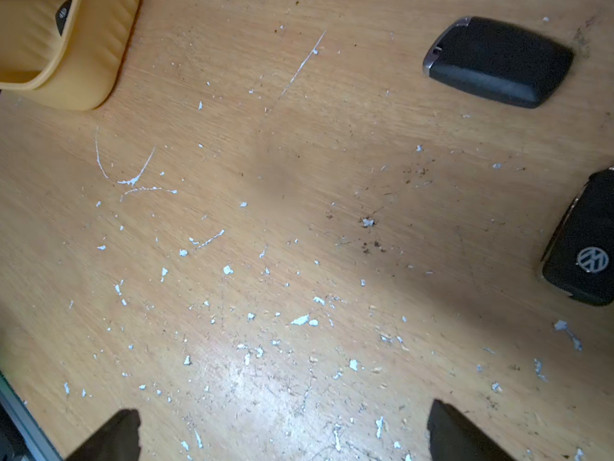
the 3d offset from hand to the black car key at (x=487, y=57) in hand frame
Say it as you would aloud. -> Right by five inches, up by four inches and forward by six inches
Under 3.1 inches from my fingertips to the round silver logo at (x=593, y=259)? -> No
